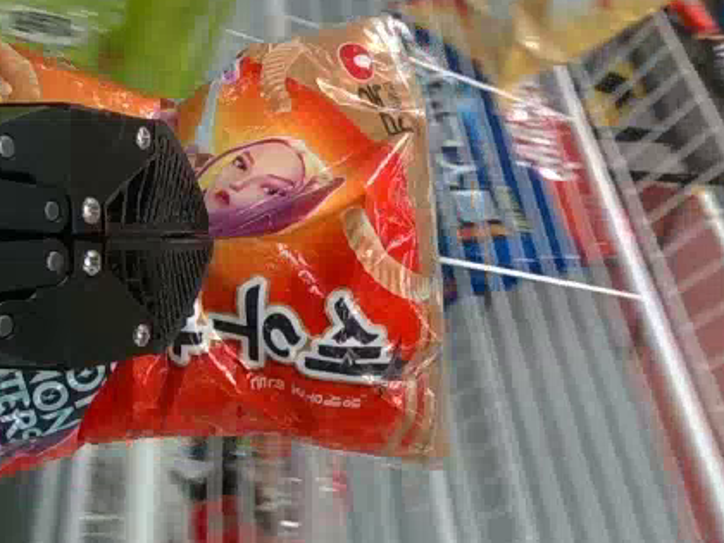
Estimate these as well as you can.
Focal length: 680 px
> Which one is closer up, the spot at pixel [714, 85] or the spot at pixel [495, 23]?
the spot at pixel [495, 23]
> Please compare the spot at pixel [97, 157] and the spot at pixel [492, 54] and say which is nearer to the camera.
the spot at pixel [97, 157]
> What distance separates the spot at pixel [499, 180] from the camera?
49.1 cm
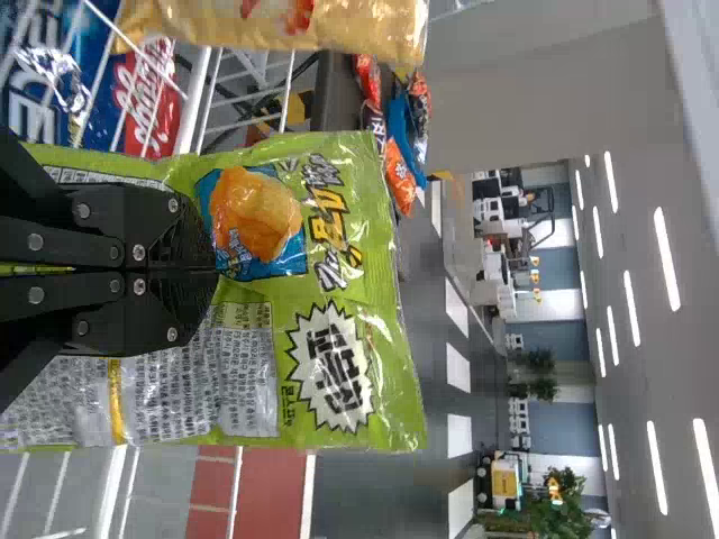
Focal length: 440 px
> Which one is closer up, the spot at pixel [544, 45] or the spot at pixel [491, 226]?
the spot at pixel [544, 45]
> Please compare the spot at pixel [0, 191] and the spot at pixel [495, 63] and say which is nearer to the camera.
the spot at pixel [0, 191]
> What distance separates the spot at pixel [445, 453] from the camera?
495.1 cm
